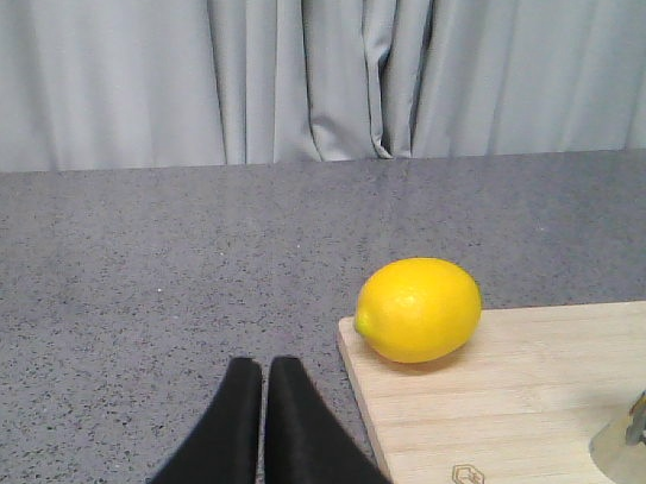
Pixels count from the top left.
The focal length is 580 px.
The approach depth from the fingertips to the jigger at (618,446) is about 161 millimetres.
